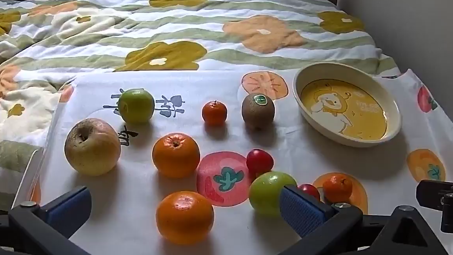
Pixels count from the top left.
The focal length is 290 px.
Q1. I'm curious how wide the large round orange located at (184, 217) is. Use cm. Answer in JSON.
A1. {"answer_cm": 5.9}

Q2. Taking depth into account, what's the distance between the large round orange located at (184, 217) and the green apple located at (264, 190) in cm? Answer in JSON.
A2. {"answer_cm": 9.2}

Q3. From where this photo was taken, how far away is the cream ceramic plate located at (345, 105) in cm? Answer in JSON.
A3. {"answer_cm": 44.6}

Q4. In this picture, how far from the camera is the green apple located at (264, 190) in cm? Answer in JSON.
A4. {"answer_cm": 30.3}

Q5. How far does the camera sit from the large round orange located at (184, 217) in cm? Answer in JSON.
A5. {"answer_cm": 28.0}

